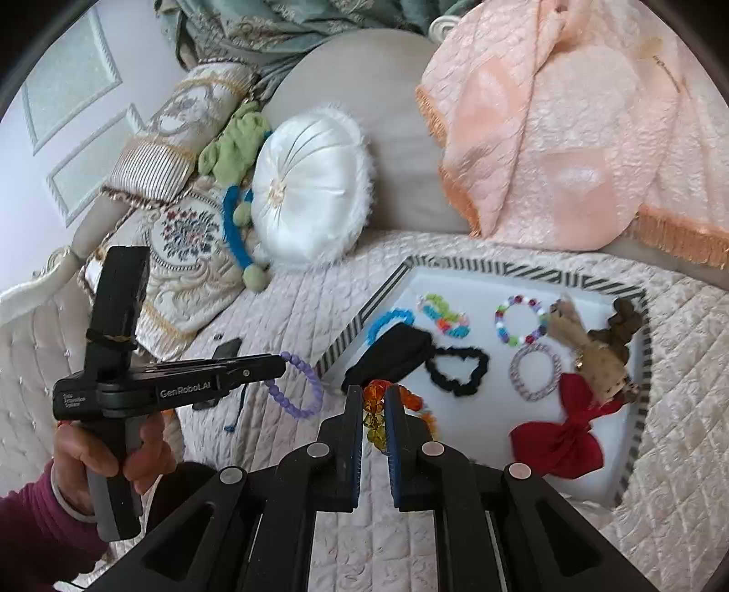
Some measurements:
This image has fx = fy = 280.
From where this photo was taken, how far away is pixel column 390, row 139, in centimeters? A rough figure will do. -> About 46 cm from the camera.
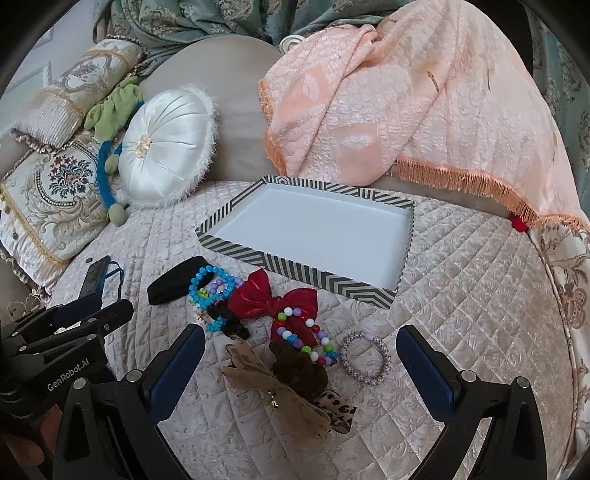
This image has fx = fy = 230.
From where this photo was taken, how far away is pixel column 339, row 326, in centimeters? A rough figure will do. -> About 25 cm from the camera.
